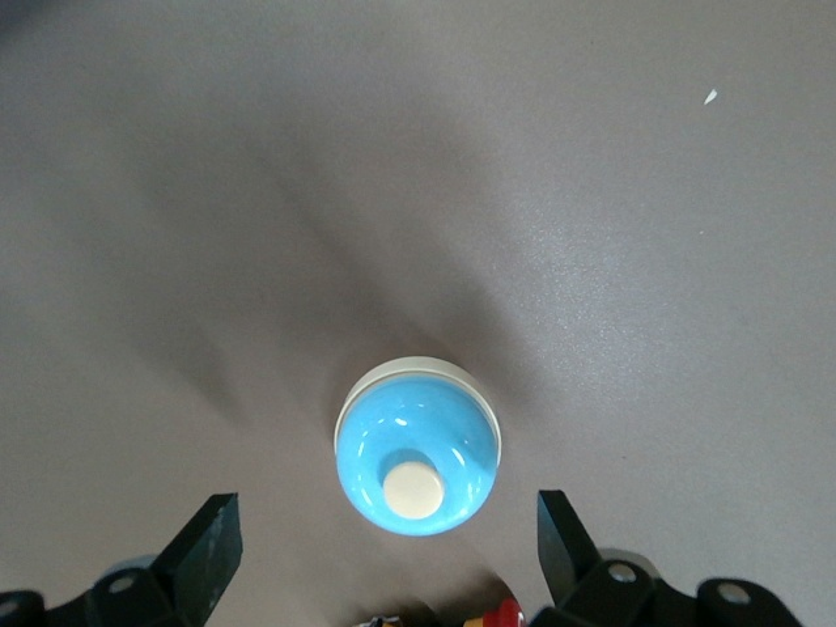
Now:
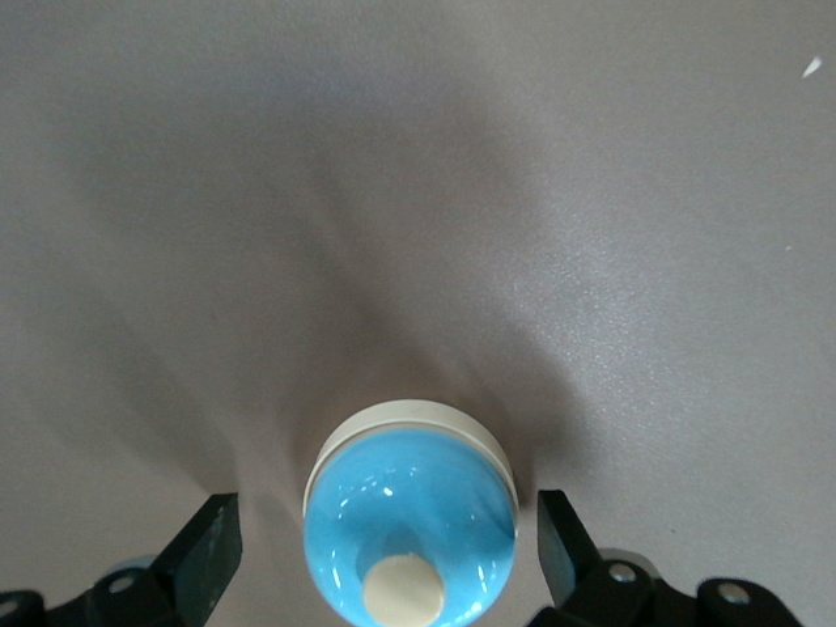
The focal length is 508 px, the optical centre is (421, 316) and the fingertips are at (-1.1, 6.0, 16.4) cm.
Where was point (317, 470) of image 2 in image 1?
[344, 411]
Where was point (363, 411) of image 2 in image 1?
[377, 367]
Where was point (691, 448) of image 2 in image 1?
[635, 390]
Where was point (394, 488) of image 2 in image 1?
[405, 418]
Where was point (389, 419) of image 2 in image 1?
[397, 370]
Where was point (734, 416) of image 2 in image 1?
[668, 364]
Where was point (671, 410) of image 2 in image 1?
[618, 360]
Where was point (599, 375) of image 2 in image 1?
[561, 334]
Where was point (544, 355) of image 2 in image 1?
[518, 319]
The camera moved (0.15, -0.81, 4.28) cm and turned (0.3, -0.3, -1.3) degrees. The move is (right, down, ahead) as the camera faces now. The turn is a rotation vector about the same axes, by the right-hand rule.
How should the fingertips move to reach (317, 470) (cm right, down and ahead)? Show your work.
Same point in image 1: (344, 411)
Lens distortion: small
With the camera's turn undone = (344, 411) rotated by (-0.3, 0.3, 1.3) degrees = (344, 412)
Parallax in y = 412 - 470 = -58 px
Pixels from centre = 412 - 316 = 96 px
Depth = (focal length × move down - pixels from centre × move ahead) / parallax = (508 × (-0.81) - 96 × 4.28) / (-58) = (-411.48 - 410.88) / (-58) = -822.36 / (-58) = 14.2 cm
Right of the camera = (x - centre x) × depth / focal length = (317 - 421) × 14.2 / 508 = -2.9 cm
Down from the camera = (y - centre y) × depth / focal length = (470 - 316) × 14.2 / 508 = 4.3 cm
Offset = (right, down, depth) - fingertips = (-2.9, 4.3, 14.2) - (-1.1, 6.0, 16.4) = (-1.8, -1.7, -2.2) cm
Would closing now pinch that exact spot? no
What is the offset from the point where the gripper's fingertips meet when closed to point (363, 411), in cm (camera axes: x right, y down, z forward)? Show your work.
Same point in image 1: (377, 367)
Lens distortion: small
With the camera's turn undone = (377, 367) rotated by (-0.3, 0.3, 1.3) degrees = (378, 369)
Parallax in y = 369 - 411 = -42 px
Pixels from centre = 369 - 316 = 53 px
Depth = (focal length × move down - pixels from centre × move ahead) / parallax = (508 × (-0.81) - 53 × 4.28) / (-42) = (-411.48 - 226.84) / (-42) = -638.32 / (-42) = 15.2 cm
Right of the camera = (x - centre x) × depth / focal length = (363 - 421) × 15.2 / 508 = -1.7 cm
Down from the camera = (y - centre y) × depth / focal length = (411 - 316) × 15.2 / 508 = 2.8 cm
Offset = (right, down, depth) - fingertips = (-1.7, 2.8, 15.2) - (-1.1, 6.0, 16.4) = (-0.6, -3.2, -1.2) cm
Would closing now pinch that exact spot? no
